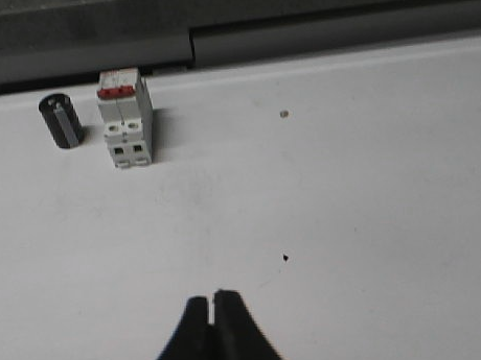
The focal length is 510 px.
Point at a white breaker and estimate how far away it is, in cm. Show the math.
Location: (124, 104)
Opposite edges: (119, 70), (135, 165)
Span in pixels = √((135 − 119)² + (165 − 70)²) = 96 px
Actual span ≈ 8.6 cm
Distance = focal length × actual span / span in pixels = 510 × 8.6 / 96 = 45.7 cm
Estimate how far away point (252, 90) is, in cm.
53.2
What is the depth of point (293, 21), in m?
0.533
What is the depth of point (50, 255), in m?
0.423
